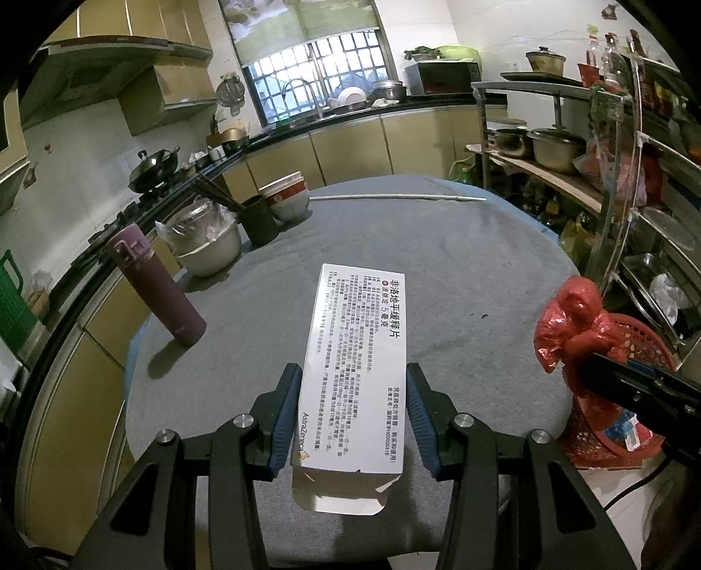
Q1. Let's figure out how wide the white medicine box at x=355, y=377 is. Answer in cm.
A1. roughly 4.4 cm

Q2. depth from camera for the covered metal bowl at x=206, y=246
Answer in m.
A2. It's roughly 0.488 m from the lens.

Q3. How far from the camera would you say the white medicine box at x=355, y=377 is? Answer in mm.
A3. The depth is 111 mm.

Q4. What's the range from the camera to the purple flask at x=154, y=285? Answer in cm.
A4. 32.3 cm or so.

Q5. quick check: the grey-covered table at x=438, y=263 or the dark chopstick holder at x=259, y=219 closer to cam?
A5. The grey-covered table is nearer.

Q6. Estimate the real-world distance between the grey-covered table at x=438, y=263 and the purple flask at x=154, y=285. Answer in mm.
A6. Approximately 431 mm.

